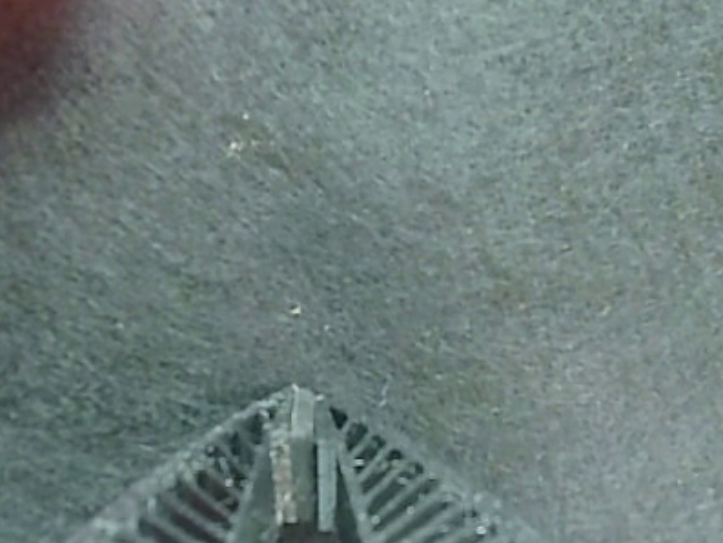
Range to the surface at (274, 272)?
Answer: 4.9 in
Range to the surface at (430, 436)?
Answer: 5.2 in
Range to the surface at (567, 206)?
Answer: 5.2 in
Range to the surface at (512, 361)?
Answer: 5.2 in
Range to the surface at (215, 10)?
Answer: 4.8 in
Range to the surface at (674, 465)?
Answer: 5.4 in
